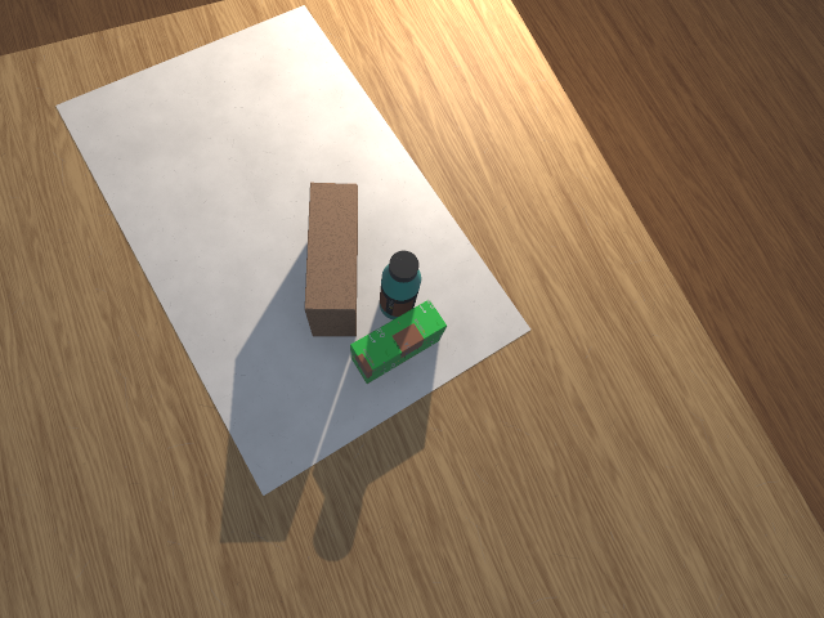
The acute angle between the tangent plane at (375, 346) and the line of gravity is 90°.
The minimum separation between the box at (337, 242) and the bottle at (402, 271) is 0.027 m.
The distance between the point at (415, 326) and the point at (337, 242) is 0.120 m.
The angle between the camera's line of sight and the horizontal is 71°.
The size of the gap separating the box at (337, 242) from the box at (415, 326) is 0.019 m.
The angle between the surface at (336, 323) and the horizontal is 90°.
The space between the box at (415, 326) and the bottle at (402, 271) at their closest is 0.009 m.
